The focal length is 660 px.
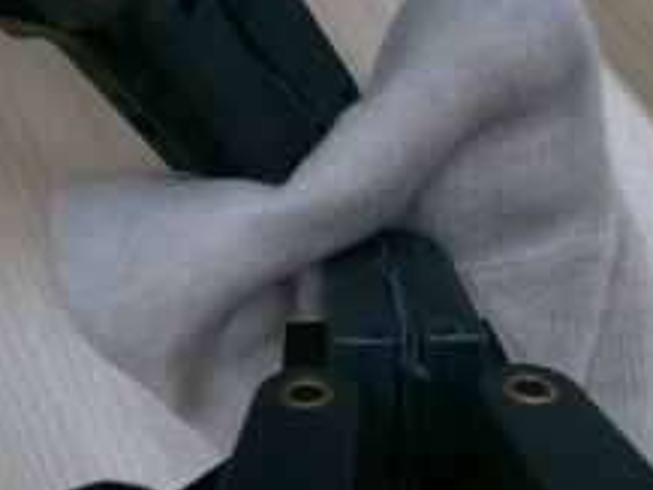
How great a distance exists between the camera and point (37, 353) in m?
0.13

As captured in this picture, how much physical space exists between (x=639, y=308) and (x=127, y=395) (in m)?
0.09

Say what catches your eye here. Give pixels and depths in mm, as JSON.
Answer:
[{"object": "cloth", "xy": [488, 103], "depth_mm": 84}]

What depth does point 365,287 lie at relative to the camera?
77mm

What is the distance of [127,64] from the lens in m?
0.08

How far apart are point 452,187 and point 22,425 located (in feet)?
0.30

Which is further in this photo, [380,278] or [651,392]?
[651,392]

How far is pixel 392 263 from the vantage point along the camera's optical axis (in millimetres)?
83

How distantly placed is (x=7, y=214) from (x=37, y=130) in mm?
20

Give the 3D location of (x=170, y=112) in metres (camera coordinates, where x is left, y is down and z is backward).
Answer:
(0.020, -0.017, -0.083)

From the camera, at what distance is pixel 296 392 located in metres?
0.06

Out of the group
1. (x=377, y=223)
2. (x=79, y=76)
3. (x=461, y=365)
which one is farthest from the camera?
(x=79, y=76)

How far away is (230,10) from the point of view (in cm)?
8.1

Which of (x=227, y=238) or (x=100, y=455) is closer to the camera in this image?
(x=227, y=238)

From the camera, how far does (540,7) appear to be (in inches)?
3.21

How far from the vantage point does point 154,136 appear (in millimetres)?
84

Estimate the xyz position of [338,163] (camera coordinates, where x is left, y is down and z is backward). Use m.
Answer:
(-0.001, -0.010, -0.079)

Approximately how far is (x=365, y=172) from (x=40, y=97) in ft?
0.31
